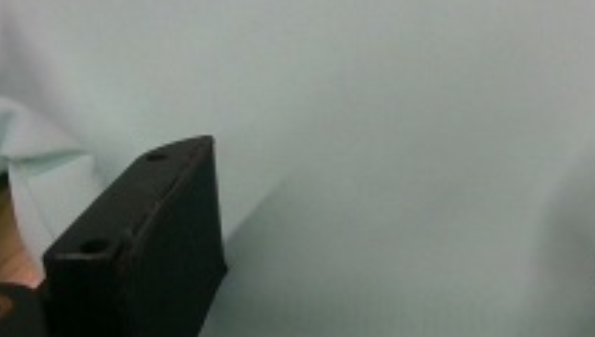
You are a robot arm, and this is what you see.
### Checking: how far is the flat cloth near (449, 7) from my camera right now? I need it in inches. Digits only.
5.1

### In this picture, how far from the camera is pixel (352, 105)? I need it in inches. Digits only.
4.7

### Say which is nearer to the lens: pixel (148, 226) or pixel (286, 38).
pixel (148, 226)

